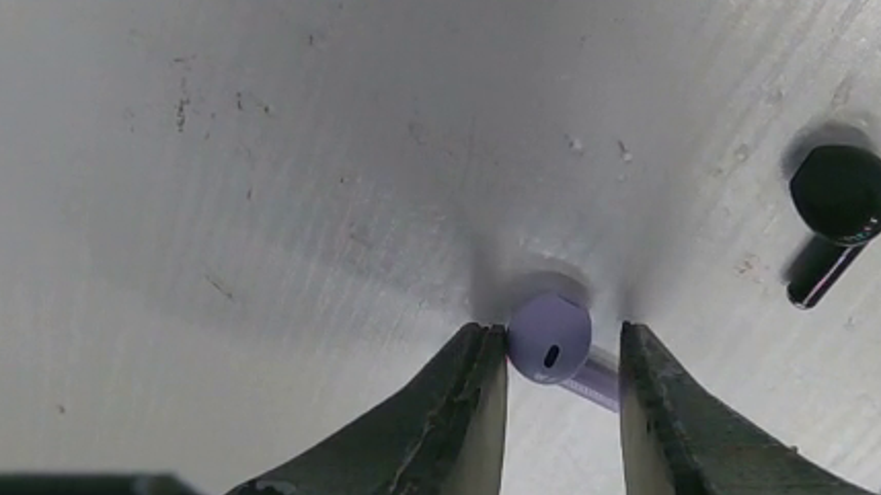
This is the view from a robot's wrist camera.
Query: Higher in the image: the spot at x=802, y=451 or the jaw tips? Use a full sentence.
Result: The jaw tips are higher in the image.
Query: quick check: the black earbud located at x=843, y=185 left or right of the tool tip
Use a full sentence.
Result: To center on the black earbud located at x=843, y=185, the arm must translate right.
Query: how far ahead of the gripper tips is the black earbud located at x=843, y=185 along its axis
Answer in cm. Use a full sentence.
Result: Only counting the approach direction, the black earbud located at x=843, y=185 is forward of the fingertip plane by 0.7 cm.
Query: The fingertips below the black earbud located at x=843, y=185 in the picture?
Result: Yes.
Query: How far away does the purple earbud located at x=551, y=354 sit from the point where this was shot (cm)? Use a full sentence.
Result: The purple earbud located at x=551, y=354 is at a depth of 14.8 cm.
